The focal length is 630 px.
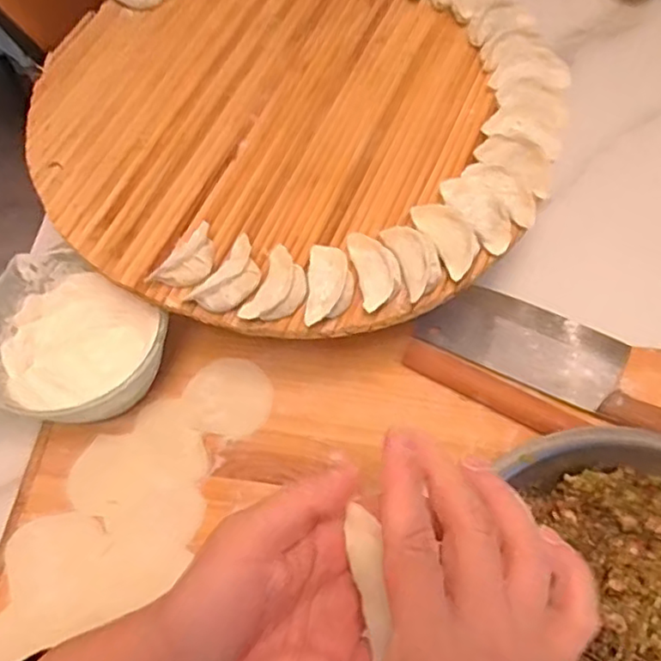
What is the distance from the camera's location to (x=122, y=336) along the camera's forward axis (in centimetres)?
58.0

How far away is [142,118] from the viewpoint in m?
0.577

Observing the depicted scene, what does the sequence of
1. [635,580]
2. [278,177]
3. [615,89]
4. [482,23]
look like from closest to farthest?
[635,580], [278,177], [482,23], [615,89]

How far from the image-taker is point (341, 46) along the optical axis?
61.5cm

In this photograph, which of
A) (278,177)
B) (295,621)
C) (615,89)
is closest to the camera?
(295,621)

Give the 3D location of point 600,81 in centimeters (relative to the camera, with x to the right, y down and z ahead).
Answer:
(33.0, -30.3, 77.9)

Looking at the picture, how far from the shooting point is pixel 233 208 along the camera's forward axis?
526mm

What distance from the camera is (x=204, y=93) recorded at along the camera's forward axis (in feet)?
1.928

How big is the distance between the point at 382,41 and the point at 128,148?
0.259 meters

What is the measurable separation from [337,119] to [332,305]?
0.202m

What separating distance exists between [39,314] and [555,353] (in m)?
0.469

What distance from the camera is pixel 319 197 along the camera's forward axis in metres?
0.530

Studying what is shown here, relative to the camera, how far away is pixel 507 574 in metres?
0.229

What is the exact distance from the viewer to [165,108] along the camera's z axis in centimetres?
58.3

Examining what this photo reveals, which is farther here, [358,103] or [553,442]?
[358,103]

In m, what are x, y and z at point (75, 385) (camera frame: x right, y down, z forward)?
(-0.227, 0.050, 0.569)

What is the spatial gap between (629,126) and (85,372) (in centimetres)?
66.2

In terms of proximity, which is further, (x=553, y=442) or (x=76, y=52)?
(x=76, y=52)

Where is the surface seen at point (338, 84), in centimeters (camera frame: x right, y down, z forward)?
(0.8, -22.5, 59.3)

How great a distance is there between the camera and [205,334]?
583 millimetres

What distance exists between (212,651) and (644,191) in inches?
26.88

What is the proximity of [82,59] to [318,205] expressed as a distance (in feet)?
0.923

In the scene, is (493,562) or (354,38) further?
(354,38)
